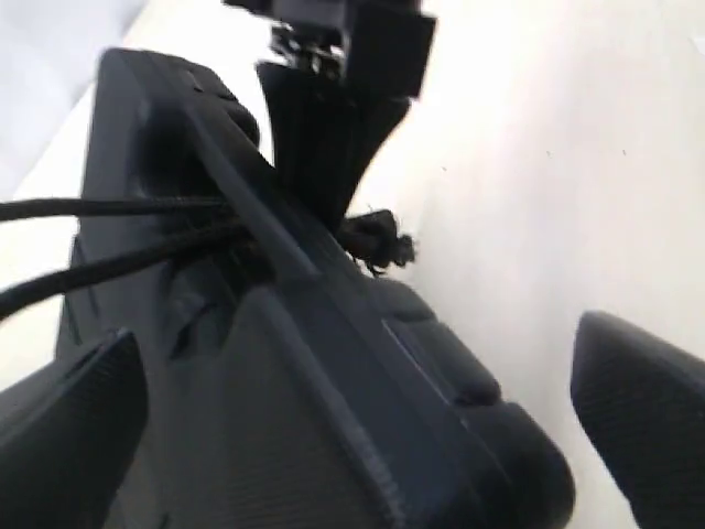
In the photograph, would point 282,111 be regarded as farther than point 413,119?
No

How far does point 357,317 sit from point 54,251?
457mm

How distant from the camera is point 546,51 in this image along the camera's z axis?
0.428 m

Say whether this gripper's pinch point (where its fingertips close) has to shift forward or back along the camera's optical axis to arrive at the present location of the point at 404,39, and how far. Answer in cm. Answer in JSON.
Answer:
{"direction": "forward", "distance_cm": 3.3}

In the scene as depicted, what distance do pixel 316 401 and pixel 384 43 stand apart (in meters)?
0.098

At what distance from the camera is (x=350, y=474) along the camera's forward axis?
107 millimetres

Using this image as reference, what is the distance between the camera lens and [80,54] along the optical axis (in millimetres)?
694

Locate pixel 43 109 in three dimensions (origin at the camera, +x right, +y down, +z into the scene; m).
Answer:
(-0.359, -0.152, 0.641)

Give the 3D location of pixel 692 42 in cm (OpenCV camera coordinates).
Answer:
(23.7, -13.7, 37.9)

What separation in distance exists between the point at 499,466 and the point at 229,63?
1.887 feet

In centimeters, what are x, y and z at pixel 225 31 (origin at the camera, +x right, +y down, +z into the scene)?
(-14.9, -24.8, 64.9)

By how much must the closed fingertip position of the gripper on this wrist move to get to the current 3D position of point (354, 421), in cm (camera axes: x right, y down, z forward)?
(-0.1, 0.5, -0.8)

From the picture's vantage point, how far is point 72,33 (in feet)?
2.242

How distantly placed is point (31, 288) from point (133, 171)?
0.256 feet

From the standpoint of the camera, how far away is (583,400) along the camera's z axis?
0.115 m

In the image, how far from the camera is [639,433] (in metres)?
0.096

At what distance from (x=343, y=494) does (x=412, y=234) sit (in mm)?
269

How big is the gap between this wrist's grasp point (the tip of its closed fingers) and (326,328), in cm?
1.6

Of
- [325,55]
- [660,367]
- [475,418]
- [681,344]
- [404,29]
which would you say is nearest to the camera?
[660,367]

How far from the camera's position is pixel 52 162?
1.979ft

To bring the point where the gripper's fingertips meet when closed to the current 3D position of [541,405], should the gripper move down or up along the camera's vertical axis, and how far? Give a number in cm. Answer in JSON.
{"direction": "down", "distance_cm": 5.2}

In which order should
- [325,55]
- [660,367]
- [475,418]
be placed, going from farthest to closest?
[325,55]
[475,418]
[660,367]

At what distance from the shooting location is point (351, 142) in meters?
0.195

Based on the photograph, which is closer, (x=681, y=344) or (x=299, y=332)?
(x=299, y=332)

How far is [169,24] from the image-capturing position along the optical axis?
717 mm

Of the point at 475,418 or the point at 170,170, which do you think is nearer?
the point at 475,418

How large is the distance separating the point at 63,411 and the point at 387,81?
11.5 cm
